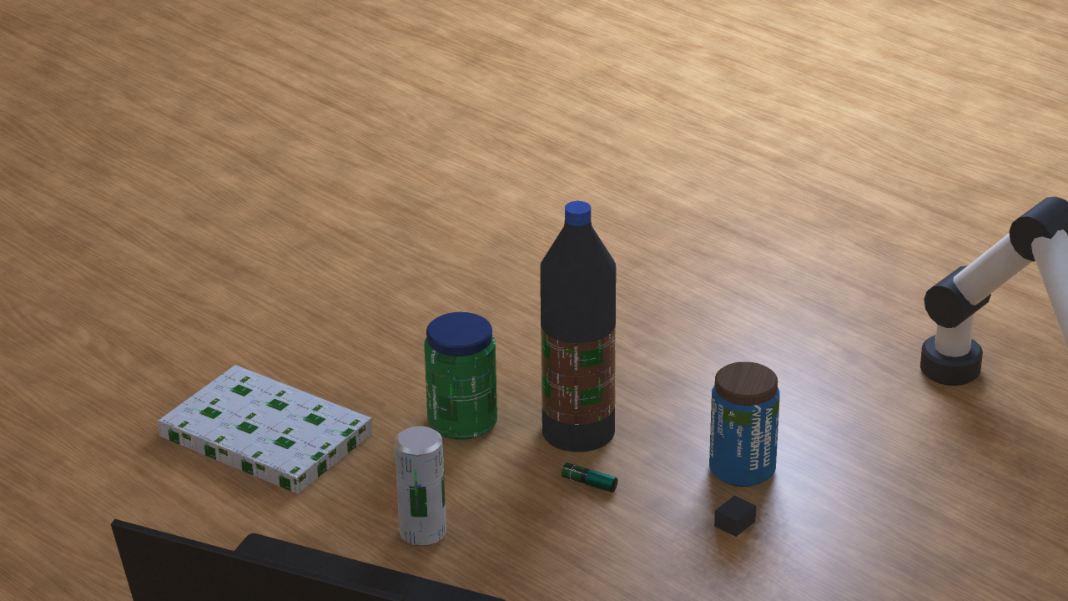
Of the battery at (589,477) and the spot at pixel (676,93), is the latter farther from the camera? Yes.
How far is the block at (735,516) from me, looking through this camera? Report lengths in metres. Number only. 2.55
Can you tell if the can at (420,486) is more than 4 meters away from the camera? No.
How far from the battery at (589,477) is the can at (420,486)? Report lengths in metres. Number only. 0.23
